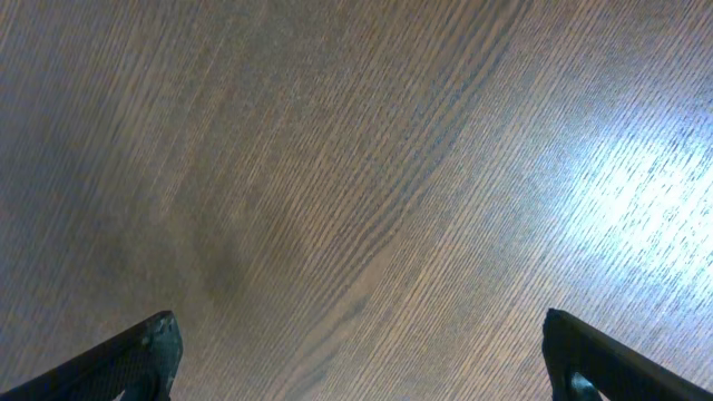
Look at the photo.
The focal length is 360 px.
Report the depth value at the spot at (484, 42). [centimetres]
around 19.4 centimetres
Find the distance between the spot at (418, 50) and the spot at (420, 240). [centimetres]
around 10.5 centimetres
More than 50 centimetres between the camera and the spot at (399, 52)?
no
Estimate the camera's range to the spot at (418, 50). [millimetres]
around 198 millimetres
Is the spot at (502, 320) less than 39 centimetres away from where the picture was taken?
yes
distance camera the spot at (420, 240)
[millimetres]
around 207 millimetres
